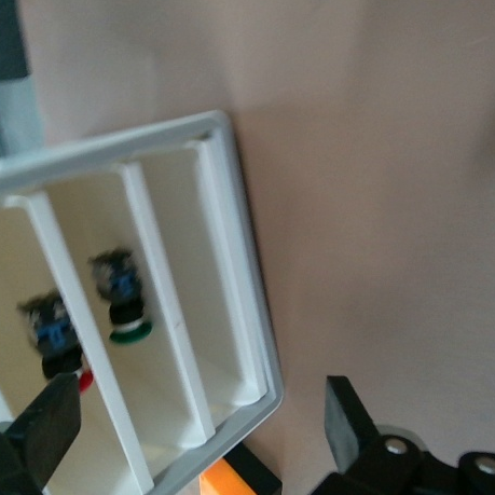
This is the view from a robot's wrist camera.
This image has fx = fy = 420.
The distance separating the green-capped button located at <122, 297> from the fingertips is 201 millimeters.
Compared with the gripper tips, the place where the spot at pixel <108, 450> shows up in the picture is lower.
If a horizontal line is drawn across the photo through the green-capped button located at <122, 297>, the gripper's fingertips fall below it.
